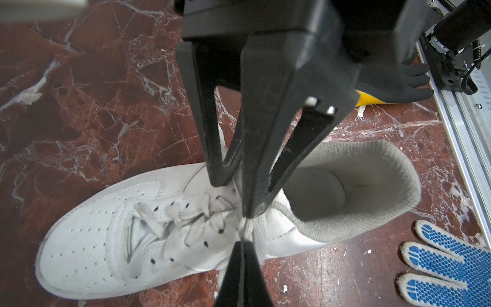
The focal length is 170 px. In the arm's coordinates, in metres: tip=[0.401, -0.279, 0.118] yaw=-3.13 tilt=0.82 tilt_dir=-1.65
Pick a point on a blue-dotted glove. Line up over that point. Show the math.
Blue-dotted glove: at (433, 293)
Spot straight below the gripper: (234, 236)
Offset right in the image ~ 0.233 m
Offset up in the image ~ -0.063 m
Image right, in the arm's axes = (cos(yaw), sin(yaw)) = (cos(-3.13), sin(-3.13)) = (-1.000, -0.012)
Image up, in the arm's axes = (-sin(yaw), cos(yaw)) = (0.012, -1.000)
Move = offset right * image right + offset up * image up = 0.233 * (-1.000, -0.012) + (-0.063) * (0.012, -1.000) = (-0.234, 0.060) m
New position = tip + move = (0.401, -0.279) + (-0.234, 0.060) = (0.167, -0.219) m
Length of the move = sqrt((-0.234)**2 + 0.060**2) = 0.242 m
Lined up before the move (within 0.02 m)? 0.242 >= 0.02, so no
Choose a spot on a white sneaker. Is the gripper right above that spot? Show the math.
White sneaker: at (154, 230)
Spot straight below the gripper: (234, 236)
Offset right in the image ~ -0.060 m
Offset up in the image ~ 0.009 m
Image right, in the arm's axes = (cos(yaw), sin(yaw)) = (cos(-3.13), sin(-3.13)) = (-1.000, -0.012)
Image up, in the arm's axes = (-sin(yaw), cos(yaw)) = (0.012, -1.000)
Move = offset right * image right + offset up * image up = -0.060 * (-1.000, -0.012) + 0.009 * (0.012, -1.000) = (0.060, -0.008) m
New position = tip + move = (0.401, -0.279) + (0.060, -0.008) = (0.461, -0.287) m
Length of the move = sqrt(0.060**2 + (-0.008)**2) = 0.061 m
Lined up (within 0.02 m)? 0.061 >= 0.02, so no
